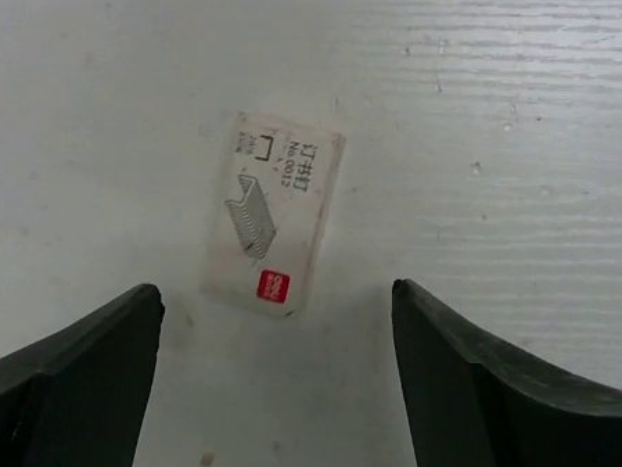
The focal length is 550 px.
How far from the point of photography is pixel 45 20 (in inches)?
6.97

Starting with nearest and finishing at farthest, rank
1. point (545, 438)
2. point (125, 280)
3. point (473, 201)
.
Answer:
point (545, 438) < point (473, 201) < point (125, 280)

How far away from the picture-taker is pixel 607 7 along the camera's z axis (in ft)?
0.491

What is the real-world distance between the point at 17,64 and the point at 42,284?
0.075 metres

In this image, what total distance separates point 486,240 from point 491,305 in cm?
1.9

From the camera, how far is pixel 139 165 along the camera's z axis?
0.176m

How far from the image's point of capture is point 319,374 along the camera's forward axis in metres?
0.171

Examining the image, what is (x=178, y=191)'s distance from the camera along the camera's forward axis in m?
0.175

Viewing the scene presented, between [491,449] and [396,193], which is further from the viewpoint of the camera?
[396,193]

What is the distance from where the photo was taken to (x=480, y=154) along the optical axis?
15.9 centimetres

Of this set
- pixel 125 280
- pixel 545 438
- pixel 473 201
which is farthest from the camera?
pixel 125 280

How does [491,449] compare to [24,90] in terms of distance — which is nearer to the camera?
[491,449]

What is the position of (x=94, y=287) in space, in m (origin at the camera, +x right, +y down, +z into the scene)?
(-0.073, 0.018, 0.182)

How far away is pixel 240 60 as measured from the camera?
0.168 m

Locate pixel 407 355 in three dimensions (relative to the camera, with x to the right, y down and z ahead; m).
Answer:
(0.023, 0.029, 0.131)

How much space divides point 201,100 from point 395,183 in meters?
0.066

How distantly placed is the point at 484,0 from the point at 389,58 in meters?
0.030

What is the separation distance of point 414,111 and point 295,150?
3.8 cm

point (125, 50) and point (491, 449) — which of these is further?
point (125, 50)

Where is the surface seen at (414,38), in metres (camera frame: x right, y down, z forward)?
(0.030, -0.057, 0.159)

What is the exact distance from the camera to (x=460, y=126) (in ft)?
0.521

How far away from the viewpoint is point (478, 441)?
0.081 m

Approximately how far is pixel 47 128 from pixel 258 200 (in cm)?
8.2
